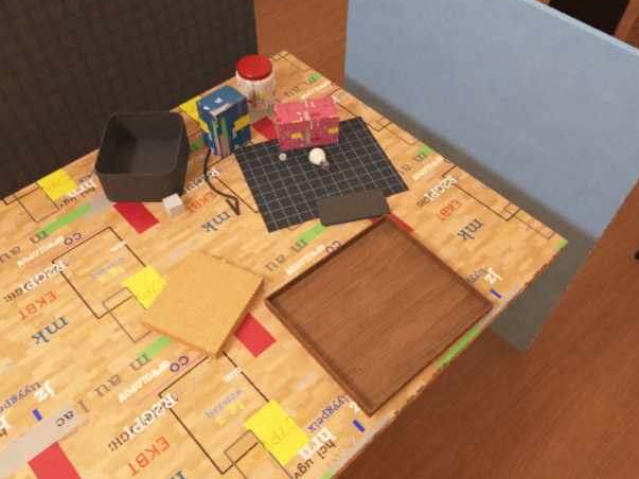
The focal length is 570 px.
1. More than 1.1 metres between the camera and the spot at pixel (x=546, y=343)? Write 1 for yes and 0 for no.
1
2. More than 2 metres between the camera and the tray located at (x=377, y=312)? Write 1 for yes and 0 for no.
0
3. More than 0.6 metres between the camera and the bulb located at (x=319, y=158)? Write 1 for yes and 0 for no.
1
